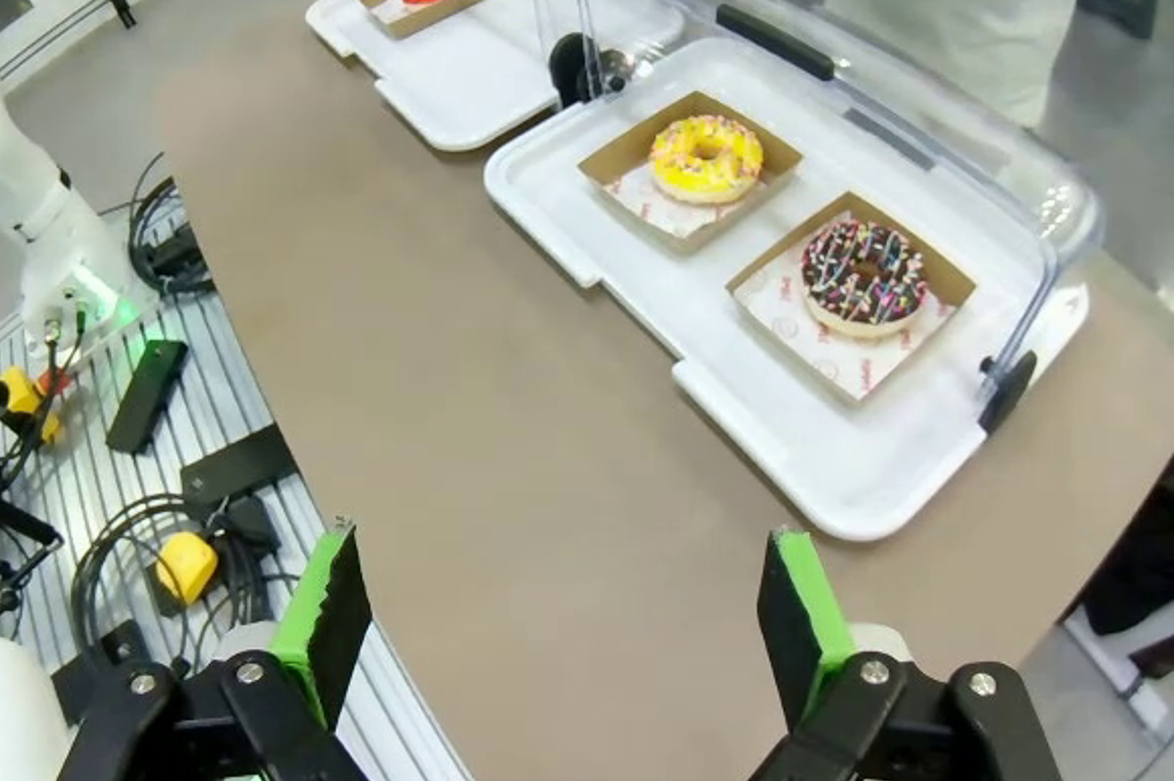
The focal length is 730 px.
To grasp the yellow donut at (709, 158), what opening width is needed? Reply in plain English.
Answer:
About 0.09 metres, judging by the image.
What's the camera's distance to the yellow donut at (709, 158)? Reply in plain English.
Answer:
I'd estimate 0.59 metres.
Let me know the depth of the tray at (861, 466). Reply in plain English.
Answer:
I'd say 0.44 metres.
